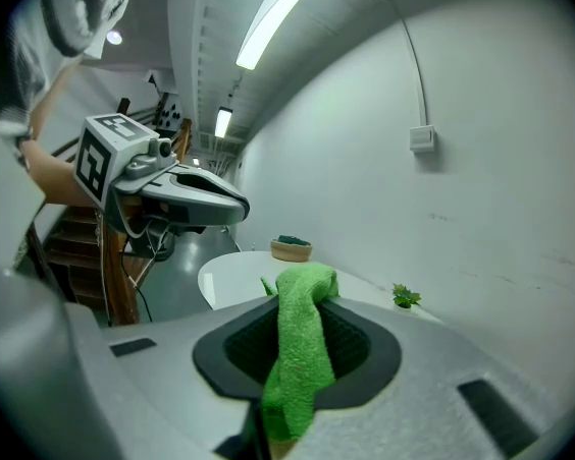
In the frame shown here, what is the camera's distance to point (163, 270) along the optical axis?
1723 mm

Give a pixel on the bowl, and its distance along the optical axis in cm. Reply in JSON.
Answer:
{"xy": [291, 246], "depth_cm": 74.9}

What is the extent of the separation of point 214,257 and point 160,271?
0.901 metres

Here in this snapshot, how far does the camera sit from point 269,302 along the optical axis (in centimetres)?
9.5

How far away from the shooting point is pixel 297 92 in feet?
3.988

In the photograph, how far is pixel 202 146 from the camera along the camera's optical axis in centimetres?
366.2

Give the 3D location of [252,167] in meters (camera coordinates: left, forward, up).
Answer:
(0.585, 2.382, 1.021)

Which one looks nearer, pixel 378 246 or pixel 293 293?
pixel 293 293

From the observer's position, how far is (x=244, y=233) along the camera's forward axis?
8.480 ft

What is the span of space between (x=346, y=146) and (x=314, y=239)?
0.571 metres

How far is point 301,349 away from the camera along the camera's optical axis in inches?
2.65

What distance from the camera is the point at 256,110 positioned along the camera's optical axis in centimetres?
224.2

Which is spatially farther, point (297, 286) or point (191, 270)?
point (191, 270)

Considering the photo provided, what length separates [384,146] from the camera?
525 mm

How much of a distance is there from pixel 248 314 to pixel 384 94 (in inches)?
36.16

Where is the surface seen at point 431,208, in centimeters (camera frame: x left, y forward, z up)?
(-47.5, 38.5, 6.7)

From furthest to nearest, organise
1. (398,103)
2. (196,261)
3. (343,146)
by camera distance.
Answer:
(196,261) > (343,146) > (398,103)

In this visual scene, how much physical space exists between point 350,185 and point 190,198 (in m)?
0.726

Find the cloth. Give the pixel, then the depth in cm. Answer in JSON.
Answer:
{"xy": [302, 349], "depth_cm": 6.7}

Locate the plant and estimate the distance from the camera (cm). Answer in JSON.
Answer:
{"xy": [405, 295], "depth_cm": 35.2}

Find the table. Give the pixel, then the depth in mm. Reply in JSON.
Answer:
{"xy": [234, 268], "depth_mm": 610}
